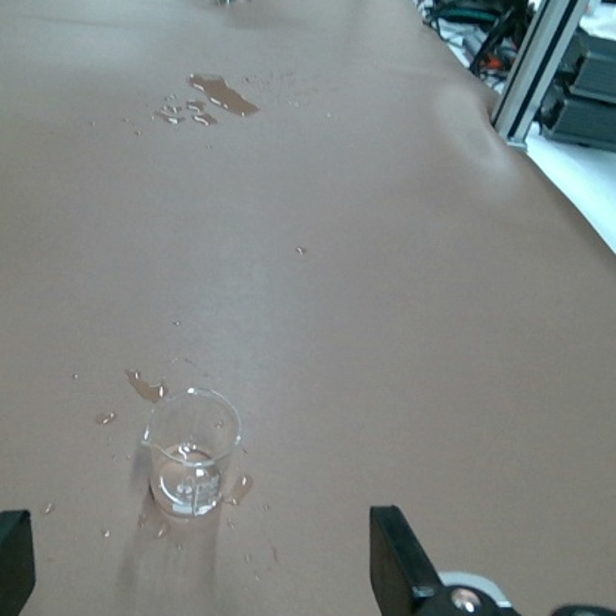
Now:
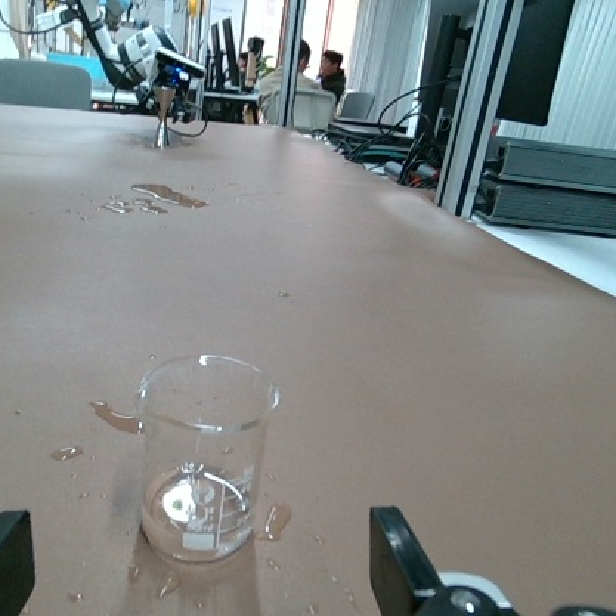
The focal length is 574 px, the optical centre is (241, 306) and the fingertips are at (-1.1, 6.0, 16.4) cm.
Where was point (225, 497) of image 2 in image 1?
[201, 479]
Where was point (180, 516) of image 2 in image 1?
[169, 495]
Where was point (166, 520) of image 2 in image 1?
[163, 492]
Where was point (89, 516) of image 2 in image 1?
[116, 473]
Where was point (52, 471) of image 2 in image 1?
[93, 433]
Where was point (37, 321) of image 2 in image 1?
[88, 275]
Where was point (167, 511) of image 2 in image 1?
[163, 488]
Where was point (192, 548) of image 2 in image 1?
[178, 512]
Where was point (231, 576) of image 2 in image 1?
[201, 529]
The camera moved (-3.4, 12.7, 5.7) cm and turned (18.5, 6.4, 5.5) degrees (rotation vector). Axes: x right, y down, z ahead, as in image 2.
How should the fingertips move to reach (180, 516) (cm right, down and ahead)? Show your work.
In image 1: (169, 495)
Lens distortion: small
With the camera's turn undone = (169, 495) rotated by (-18.5, -6.4, -5.5) degrees = (115, 753)
Parallax in y = 753 - 516 = 237 px
Pixels from centre = 753 - 306 = 447 px
Depth = (focal length * move down - pixels from centre * move ahead) / parallax = (574 * 12.7 - 447 * 5.7) / 237 = (7289.8 - 2547.9) / 237 = 4741.9 / 237 = 20.0 cm
Right of the camera = (x - centre x) * depth / focal length = (180 - 241) * 20.0 / 574 = -2.1 cm
Down from the camera = (y - centre y) * depth / focal length = (516 - 306) * 20.0 / 574 = 7.3 cm
From the fingertips = (right, down, depth) - fingertips = (-2.1, 7.3, 20.0) - (-1.1, 6.0, 16.4) = (-1.0, 1.3, 3.6) cm
Would the fingertips close on that exact spot? no
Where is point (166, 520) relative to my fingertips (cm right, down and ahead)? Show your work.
In image 1: (163, 492)
Lens distortion: small
With the camera's turn undone = (163, 492) rotated by (-18.5, -6.4, -5.5) degrees = (107, 750)
Parallax in y = 750 - 520 = 230 px
Pixels from centre = 750 - 306 = 444 px
Depth = (focal length * move down - pixels from centre * move ahead) / parallax = (574 * 12.7 - 444 * 5.7) / 230 = (7289.8 - 2530.8) / 230 = 4759 / 230 = 20.7 cm
Right of the camera = (x - centre x) * depth / focal length = (166 - 241) * 20.7 / 574 = -2.7 cm
Down from the camera = (y - centre y) * depth / focal length = (520 - 306) * 20.7 / 574 = 7.7 cm
From the fingertips = (right, down, depth) - fingertips = (-2.7, 7.7, 20.7) - (-1.1, 6.0, 16.4) = (-1.6, 1.7, 4.3) cm
Would the fingertips close on that exact spot? no
